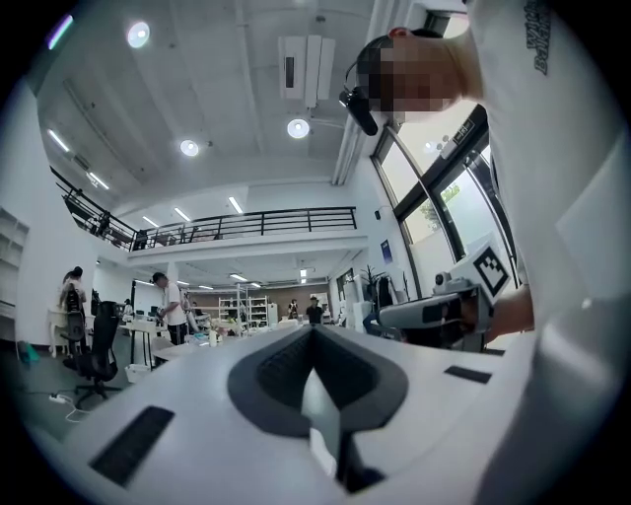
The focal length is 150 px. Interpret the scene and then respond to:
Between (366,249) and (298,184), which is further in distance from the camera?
(298,184)

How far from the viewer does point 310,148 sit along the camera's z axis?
4284 millimetres

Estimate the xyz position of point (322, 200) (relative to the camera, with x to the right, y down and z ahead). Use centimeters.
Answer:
(25.5, -156.8, 436.4)

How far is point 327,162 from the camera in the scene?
15.448 ft

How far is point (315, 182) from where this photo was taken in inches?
181.08

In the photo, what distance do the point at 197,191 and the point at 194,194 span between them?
0.251 m

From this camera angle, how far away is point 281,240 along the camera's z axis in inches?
136.54

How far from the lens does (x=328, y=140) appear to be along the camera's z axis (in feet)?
13.124

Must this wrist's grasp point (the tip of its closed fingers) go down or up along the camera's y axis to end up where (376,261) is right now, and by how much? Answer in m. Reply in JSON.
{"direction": "down", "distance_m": 0.167}

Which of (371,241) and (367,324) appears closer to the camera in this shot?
(367,324)

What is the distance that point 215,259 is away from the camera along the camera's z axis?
3458mm

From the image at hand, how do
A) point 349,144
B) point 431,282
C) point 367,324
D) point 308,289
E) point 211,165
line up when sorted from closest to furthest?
point 431,282 < point 367,324 < point 349,144 < point 211,165 < point 308,289

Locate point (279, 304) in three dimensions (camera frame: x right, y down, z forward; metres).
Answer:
(-1.749, 2.601, 7.143)

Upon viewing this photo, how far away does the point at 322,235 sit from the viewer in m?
3.586

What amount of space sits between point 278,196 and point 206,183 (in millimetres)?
2585

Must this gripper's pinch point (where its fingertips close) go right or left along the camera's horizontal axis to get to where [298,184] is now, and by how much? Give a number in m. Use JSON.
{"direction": "left", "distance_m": 0.528}

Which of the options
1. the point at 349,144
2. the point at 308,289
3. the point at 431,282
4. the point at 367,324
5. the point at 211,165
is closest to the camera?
the point at 431,282

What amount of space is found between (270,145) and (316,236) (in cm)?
343.4

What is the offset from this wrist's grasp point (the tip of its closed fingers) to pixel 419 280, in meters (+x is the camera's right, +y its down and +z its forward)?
(1.949, 0.472, 2.313)

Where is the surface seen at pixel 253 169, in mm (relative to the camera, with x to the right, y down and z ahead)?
(-2002, -2761, 4365)

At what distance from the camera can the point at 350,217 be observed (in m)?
4.203

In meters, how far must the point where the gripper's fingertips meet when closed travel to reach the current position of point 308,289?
7.430

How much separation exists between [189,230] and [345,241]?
4.808 m

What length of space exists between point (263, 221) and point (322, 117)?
10.361 feet

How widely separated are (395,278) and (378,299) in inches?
19.96

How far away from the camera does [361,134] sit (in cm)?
293.4

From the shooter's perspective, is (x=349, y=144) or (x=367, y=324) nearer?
(x=367, y=324)
